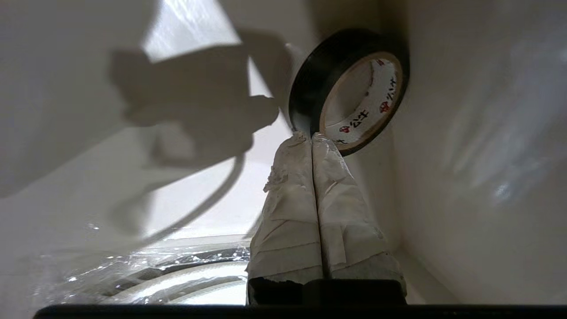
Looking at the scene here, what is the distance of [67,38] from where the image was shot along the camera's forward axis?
87 millimetres

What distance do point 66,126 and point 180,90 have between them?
4.1 cm

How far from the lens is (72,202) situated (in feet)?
0.371

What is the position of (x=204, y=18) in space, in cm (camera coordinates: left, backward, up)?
(3.0, -10.4, 5.2)

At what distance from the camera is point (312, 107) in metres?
0.132

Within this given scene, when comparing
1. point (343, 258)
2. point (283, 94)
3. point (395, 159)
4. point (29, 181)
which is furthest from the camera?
point (395, 159)

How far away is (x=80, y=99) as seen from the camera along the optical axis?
0.318 ft

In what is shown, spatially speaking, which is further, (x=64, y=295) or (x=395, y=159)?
(x=395, y=159)

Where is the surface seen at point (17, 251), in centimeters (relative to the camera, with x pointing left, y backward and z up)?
(10.6, -11.1, -3.6)

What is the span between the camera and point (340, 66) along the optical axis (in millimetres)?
123

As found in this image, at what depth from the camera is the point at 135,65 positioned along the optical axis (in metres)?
0.100

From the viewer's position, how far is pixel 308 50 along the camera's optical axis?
0.133 m

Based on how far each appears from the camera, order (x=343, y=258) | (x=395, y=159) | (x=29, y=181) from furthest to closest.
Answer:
(x=395, y=159) > (x=29, y=181) > (x=343, y=258)

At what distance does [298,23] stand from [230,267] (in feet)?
0.464

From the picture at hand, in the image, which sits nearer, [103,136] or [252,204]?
[103,136]

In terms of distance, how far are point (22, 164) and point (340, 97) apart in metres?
0.141

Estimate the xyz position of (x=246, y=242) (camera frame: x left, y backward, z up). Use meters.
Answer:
(0.026, -0.186, -0.054)

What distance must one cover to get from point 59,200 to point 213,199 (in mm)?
65

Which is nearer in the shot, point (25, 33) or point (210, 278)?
point (25, 33)

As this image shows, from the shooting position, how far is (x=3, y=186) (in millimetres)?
98

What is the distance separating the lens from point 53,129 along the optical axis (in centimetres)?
9.7

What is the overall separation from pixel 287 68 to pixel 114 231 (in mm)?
110

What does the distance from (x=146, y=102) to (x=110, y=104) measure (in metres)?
0.012
